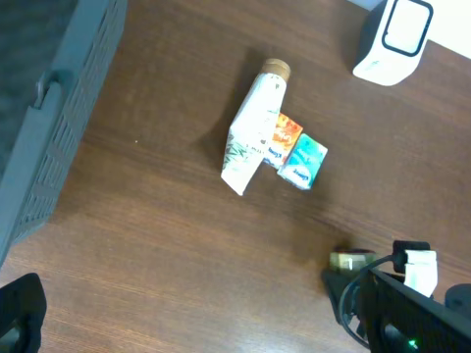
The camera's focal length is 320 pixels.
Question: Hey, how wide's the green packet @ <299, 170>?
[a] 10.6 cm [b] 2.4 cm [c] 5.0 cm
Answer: [c] 5.0 cm

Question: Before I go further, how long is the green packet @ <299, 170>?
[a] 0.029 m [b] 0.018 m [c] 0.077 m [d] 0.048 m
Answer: [c] 0.077 m

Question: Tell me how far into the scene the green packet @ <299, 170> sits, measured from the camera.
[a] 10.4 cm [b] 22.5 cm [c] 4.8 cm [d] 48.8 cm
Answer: [d] 48.8 cm

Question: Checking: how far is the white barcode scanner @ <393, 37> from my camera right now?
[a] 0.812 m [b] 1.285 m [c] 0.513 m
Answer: [c] 0.513 m

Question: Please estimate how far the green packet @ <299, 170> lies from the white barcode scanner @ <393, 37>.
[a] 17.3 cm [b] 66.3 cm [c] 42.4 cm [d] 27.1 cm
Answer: [d] 27.1 cm

